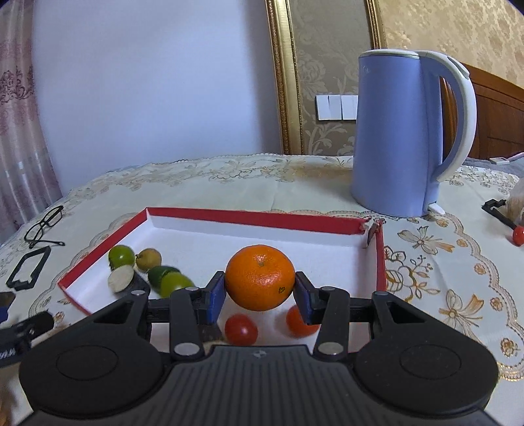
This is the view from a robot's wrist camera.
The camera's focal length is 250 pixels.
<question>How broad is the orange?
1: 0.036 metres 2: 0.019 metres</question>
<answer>1: 0.036 metres</answer>
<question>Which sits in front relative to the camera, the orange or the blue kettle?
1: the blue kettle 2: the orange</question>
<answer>2: the orange</answer>
